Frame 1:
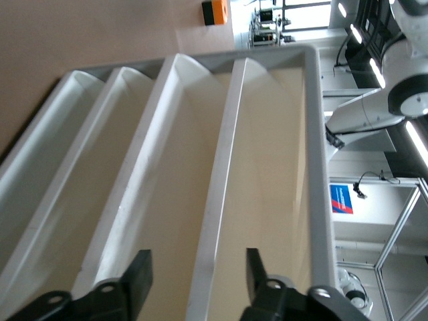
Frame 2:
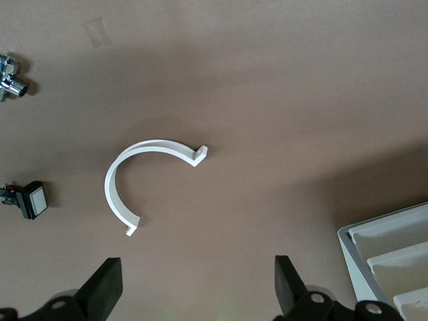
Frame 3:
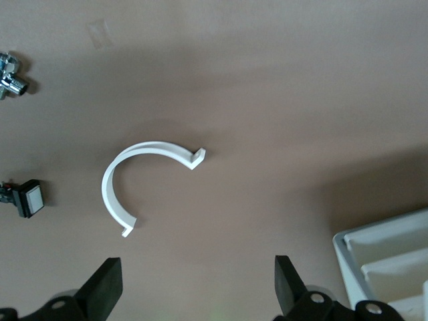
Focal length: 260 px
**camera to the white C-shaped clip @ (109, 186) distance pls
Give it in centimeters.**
It's 39.1 centimeters away.

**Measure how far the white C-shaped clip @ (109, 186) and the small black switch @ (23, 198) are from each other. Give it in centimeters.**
Somewhere around 12.0 centimeters.

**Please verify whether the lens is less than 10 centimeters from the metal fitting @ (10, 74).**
No

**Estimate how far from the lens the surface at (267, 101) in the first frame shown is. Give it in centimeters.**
Looks like 24.9 centimeters.

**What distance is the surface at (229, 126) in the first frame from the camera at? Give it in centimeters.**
20.5 centimeters from the camera.

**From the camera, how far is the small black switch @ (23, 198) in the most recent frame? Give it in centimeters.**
Estimated at 37.3 centimeters.

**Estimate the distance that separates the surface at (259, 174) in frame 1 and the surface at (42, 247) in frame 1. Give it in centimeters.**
They're about 20.1 centimeters apart.

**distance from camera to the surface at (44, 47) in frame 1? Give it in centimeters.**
It's about 28.7 centimeters away.

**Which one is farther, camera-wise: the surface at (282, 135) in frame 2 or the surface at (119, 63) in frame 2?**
The surface at (282, 135) in frame 2 is deeper.

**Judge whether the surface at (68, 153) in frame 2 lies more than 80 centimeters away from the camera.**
No

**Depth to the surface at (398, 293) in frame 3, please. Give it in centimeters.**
Estimated at 35.6 centimeters.

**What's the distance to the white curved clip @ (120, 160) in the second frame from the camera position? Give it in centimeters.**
Roughly 36.4 centimeters from the viewpoint.

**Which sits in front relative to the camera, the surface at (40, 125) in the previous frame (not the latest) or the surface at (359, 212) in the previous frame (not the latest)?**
That's the surface at (40, 125) in the previous frame (not the latest).

